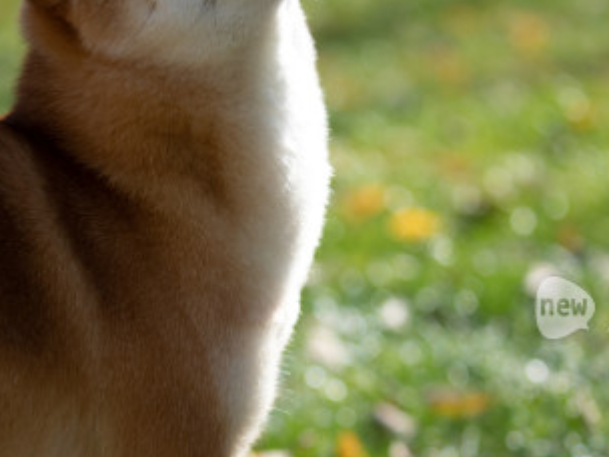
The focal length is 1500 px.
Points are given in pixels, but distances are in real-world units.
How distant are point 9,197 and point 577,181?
13.2 feet

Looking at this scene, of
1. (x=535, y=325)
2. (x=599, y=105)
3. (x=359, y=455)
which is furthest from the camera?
(x=599, y=105)

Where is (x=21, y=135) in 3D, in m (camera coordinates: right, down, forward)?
(-0.61, -0.20, 3.20)

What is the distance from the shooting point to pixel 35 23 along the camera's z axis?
3246 millimetres

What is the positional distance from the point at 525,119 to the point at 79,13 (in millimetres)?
4528

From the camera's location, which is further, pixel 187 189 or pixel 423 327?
pixel 423 327

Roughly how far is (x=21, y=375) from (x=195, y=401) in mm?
350

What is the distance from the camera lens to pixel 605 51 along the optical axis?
867cm

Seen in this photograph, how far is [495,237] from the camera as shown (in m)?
6.19

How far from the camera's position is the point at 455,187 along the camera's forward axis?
671 cm

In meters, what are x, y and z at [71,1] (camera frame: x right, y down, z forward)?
(-0.50, -0.48, 3.19)

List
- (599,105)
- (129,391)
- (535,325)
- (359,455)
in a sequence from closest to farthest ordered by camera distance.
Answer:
(129,391)
(359,455)
(535,325)
(599,105)

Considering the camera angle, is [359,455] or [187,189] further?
[359,455]

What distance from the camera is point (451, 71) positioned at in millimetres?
8293

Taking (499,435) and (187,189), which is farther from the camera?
(499,435)

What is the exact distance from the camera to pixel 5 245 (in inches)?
117

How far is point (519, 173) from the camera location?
680 centimetres

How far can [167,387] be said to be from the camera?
2940mm

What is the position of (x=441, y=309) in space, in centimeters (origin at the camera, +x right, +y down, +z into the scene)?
(51, 30, 566)

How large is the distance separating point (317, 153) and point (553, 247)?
2993 millimetres

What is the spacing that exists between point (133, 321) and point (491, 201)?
146 inches

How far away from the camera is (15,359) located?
9.60ft

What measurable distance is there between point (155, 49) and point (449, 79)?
17.1ft
